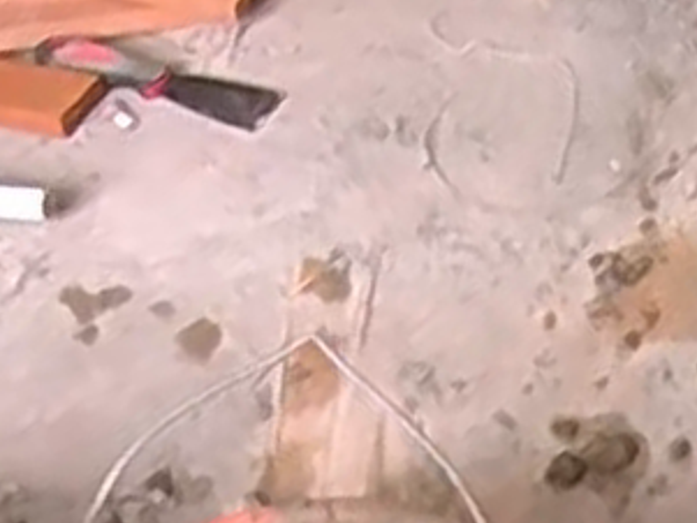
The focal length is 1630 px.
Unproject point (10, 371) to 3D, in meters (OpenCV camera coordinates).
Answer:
(-0.219, 0.072, 1.091)

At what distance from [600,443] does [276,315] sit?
0.250m

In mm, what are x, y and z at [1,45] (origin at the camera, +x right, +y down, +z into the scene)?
(-281, -177, 1362)

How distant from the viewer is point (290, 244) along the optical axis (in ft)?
3.781

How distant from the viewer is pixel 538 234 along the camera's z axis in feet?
3.710

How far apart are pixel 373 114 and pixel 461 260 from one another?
183 millimetres

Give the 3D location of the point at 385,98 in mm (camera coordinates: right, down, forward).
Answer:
(29, -127, 1268)

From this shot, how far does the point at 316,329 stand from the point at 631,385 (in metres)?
0.214

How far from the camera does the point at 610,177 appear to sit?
116.2 centimetres

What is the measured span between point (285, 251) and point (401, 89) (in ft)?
0.653

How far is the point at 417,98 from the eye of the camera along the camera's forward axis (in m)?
1.264

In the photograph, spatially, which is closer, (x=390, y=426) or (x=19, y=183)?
(x=390, y=426)

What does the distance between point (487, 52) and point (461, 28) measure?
44mm

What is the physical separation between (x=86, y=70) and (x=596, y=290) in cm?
48.4

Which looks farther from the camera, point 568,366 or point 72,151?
point 72,151

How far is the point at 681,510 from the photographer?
3.068 feet

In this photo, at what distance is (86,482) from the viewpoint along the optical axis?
3.371ft

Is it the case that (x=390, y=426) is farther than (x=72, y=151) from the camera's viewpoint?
No

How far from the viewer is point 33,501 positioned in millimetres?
983

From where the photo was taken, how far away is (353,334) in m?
1.074

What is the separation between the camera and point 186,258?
45.47 inches
